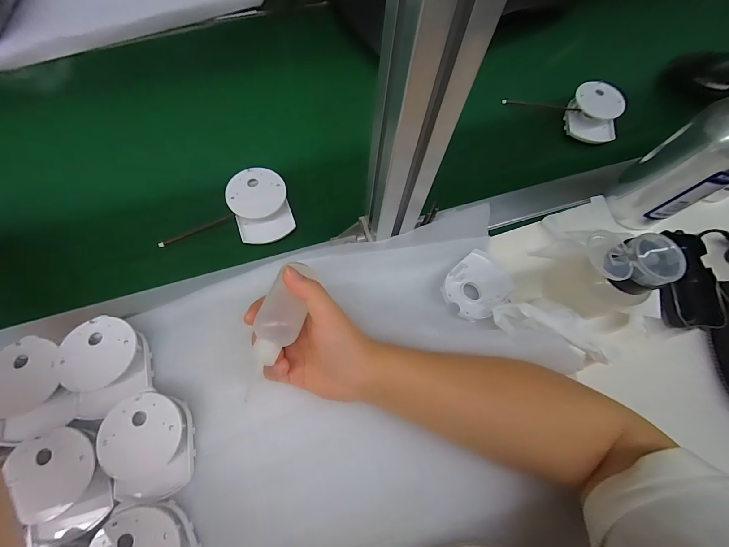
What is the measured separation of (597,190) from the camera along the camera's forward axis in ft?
1.36

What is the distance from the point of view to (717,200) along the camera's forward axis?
42.0 centimetres

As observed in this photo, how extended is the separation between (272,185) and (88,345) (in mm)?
229

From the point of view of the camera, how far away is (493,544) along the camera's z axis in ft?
0.92

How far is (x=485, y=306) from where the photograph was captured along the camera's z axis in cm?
33.7

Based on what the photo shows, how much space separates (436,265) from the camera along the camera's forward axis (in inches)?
13.80

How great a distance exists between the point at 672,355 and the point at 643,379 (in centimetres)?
4.9

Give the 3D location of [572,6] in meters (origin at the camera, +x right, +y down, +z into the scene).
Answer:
(0.368, -0.471, 0.585)

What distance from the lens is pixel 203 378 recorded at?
0.32 m

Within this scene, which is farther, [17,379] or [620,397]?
[620,397]

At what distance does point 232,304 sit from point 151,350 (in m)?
0.09

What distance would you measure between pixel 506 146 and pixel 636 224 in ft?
0.84

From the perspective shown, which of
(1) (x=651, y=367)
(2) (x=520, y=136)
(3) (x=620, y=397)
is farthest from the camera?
(2) (x=520, y=136)

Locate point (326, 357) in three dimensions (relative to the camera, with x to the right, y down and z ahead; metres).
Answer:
(-0.031, 0.069, 0.270)

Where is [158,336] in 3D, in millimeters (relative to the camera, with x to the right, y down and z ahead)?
(-201, 62, 324)

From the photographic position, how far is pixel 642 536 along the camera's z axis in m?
0.20

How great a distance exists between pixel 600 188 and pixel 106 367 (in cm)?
56.5

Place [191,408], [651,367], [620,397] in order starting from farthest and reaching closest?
[620,397] > [651,367] > [191,408]

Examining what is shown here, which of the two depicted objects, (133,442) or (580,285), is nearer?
(133,442)

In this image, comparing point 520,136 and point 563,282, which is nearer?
point 563,282

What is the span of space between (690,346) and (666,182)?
179 millimetres

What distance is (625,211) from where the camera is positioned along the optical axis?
15.85 inches

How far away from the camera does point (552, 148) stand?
513 mm
